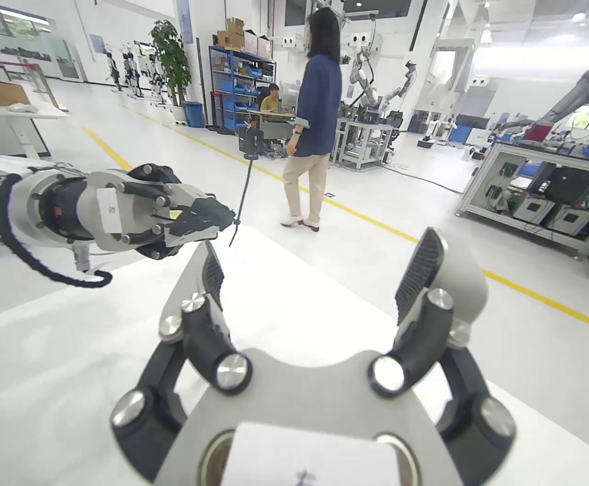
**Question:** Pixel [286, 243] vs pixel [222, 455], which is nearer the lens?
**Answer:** Pixel [222, 455].

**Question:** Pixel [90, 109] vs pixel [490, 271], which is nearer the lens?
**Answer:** Pixel [490, 271].

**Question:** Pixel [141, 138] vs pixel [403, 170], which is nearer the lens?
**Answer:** Pixel [141, 138].

